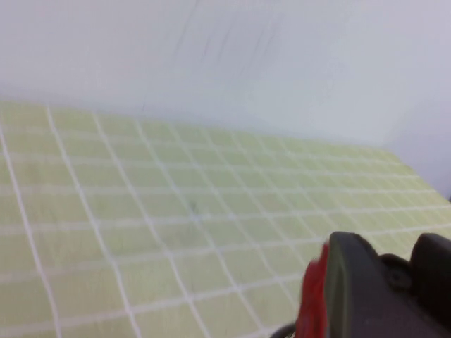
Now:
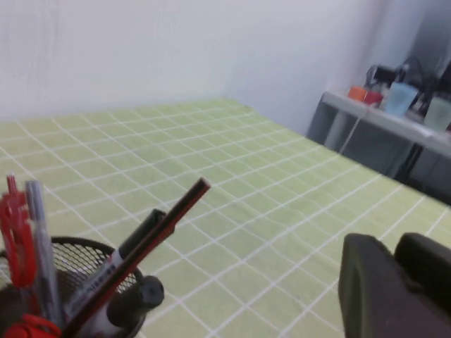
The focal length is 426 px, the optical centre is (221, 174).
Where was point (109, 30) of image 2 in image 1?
[311, 58]
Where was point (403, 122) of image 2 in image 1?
out of view
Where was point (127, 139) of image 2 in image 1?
[298, 174]
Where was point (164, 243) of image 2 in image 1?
hidden
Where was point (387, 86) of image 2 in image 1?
out of view
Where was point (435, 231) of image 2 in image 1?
out of view
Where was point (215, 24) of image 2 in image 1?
[407, 74]
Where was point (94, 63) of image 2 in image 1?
[284, 88]
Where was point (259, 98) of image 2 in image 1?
[415, 159]
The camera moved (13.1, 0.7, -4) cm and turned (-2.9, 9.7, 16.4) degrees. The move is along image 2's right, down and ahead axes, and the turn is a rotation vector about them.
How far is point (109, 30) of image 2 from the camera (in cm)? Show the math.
Same point in image 1: (311, 58)
Lens distortion: small
Without the rotation = (311, 58) rotated by (2.9, -9.7, -16.4) degrees = (200, 26)
Shift in x = 200 - 109 = 91 px
Pixels from centre = 200 - 221 = -21 px
Depth = (focal length * move right - pixels from centre * move ahead) / shift = (426 * 13.1 - (-21) * (-4)) / 91 = (5580.6 - 84) / 91 = 5496.6 / 91 = 60.4 cm
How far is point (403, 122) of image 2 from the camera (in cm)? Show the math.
Same point in image 1: out of view, so can't triangulate
Depth by eye ~ 117.4 cm
